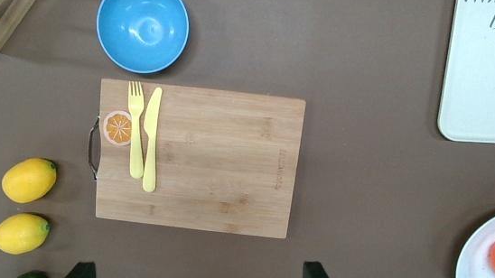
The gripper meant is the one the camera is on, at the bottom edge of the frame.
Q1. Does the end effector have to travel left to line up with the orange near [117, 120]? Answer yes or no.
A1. Yes.

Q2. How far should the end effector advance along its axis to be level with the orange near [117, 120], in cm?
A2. Looks like 40.8 cm.

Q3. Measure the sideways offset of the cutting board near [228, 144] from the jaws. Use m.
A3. It's 0.020 m right.

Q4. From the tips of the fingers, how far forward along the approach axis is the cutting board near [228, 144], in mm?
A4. Still 409 mm.

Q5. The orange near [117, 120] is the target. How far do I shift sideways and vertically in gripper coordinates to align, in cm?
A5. You'd move 15.9 cm left and 5.4 cm up.

